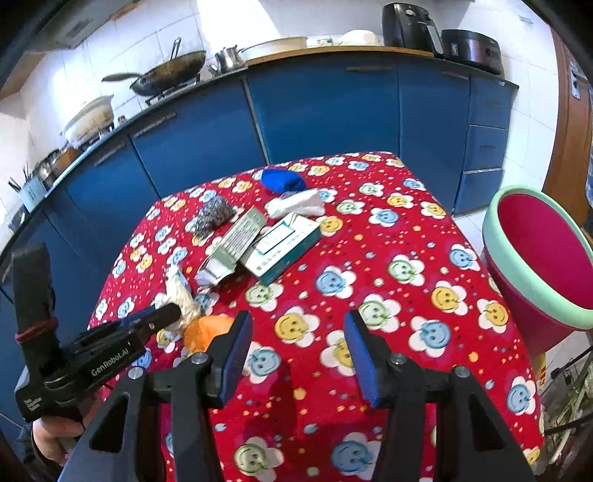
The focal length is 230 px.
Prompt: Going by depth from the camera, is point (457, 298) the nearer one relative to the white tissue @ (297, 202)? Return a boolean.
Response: True

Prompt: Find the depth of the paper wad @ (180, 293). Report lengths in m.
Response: It's roughly 0.198 m from the lens.

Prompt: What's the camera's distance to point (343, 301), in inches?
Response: 8.0 in.

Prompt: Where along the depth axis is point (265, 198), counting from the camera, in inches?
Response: It's about 14.1 in away.

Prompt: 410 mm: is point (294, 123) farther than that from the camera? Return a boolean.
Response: True

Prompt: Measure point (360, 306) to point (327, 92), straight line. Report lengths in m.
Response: roughly 0.612 m

